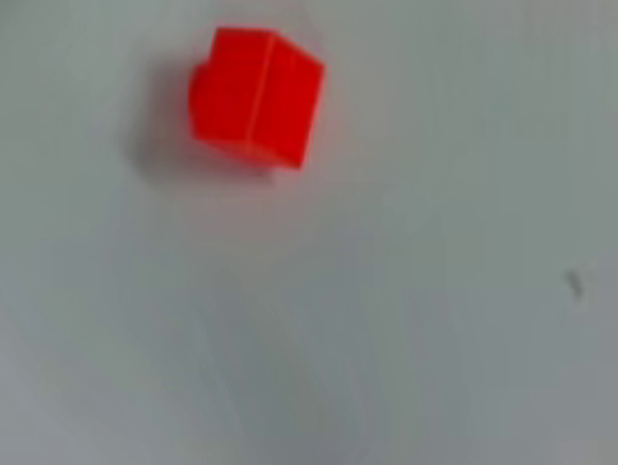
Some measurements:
Width-wise, the smaller red block seen at 252,101 comes in at 1.8 centimetres.
The smaller red block seen at 252,101 sits 18.4 centimetres from the camera.
